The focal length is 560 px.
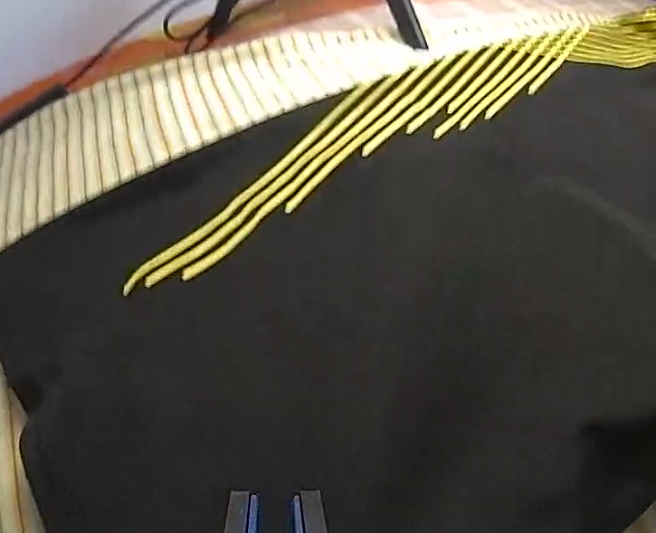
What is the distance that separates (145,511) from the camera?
14.6cm

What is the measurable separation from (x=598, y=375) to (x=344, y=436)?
7.9cm

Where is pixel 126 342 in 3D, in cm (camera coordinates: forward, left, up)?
(19.1, 7.3, -2.6)

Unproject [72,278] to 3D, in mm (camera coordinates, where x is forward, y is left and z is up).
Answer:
(214, 105, -2)

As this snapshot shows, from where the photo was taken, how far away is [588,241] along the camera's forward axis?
210 millimetres

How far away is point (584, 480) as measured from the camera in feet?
0.409

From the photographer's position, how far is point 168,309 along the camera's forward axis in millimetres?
200

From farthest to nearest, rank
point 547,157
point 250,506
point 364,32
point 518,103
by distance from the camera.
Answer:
point 364,32, point 518,103, point 547,157, point 250,506

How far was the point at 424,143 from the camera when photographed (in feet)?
0.842

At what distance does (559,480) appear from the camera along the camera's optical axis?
0.414ft

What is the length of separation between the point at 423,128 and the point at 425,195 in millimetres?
51

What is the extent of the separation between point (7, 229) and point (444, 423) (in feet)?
0.758

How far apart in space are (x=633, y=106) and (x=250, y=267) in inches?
9.67

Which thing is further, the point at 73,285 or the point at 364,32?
the point at 364,32

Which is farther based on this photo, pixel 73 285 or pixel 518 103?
pixel 518 103

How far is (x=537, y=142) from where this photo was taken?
25.7 cm

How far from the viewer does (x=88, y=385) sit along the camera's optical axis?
18.0 centimetres

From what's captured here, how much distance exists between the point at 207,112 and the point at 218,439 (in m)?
0.200

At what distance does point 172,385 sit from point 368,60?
24.5 cm

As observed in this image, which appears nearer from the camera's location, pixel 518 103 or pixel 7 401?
pixel 7 401

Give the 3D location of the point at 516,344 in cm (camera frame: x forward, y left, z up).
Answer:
(18.0, -6.4, -2.4)

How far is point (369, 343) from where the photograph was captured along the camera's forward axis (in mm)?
184

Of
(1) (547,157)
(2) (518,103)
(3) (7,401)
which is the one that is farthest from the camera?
(2) (518,103)
